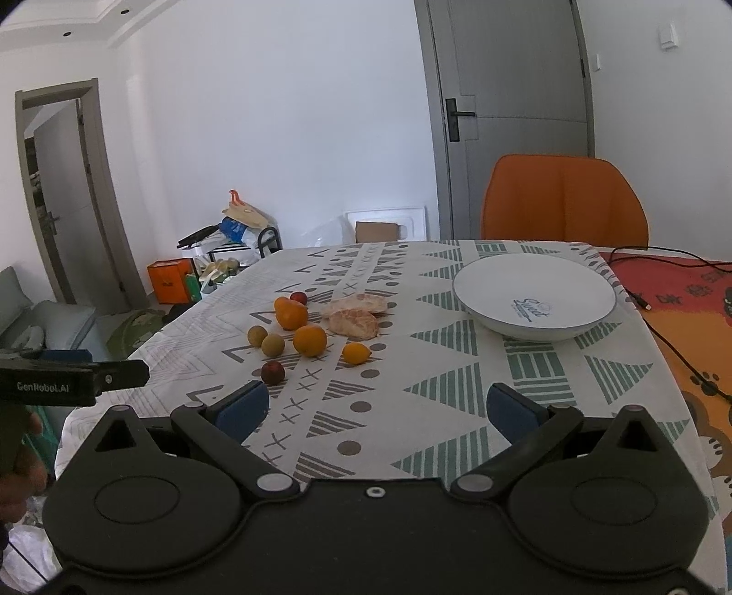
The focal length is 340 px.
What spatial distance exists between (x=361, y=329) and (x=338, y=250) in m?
0.33

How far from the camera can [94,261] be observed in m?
2.23

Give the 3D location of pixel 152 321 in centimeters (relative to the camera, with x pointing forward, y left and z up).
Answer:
(217.9, 168.9, -14.1)

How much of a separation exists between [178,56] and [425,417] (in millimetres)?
2698

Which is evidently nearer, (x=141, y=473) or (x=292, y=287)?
(x=141, y=473)

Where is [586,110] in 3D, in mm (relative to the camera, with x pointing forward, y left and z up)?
(1329, -1103, 1008)

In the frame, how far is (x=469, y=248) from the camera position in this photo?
606 mm

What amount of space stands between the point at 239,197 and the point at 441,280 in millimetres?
1952

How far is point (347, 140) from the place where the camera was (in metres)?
1.74

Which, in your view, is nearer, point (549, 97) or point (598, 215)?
point (598, 215)

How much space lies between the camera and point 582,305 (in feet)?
1.21

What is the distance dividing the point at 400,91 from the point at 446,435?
1781 millimetres

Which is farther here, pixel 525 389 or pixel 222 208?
pixel 222 208

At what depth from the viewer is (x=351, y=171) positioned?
182.2 centimetres

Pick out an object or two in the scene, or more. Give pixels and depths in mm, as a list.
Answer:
- plum [272,372]: 338 mm

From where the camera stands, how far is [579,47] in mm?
1164

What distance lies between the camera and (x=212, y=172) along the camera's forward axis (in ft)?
6.58

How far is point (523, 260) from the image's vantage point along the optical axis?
18.16 inches
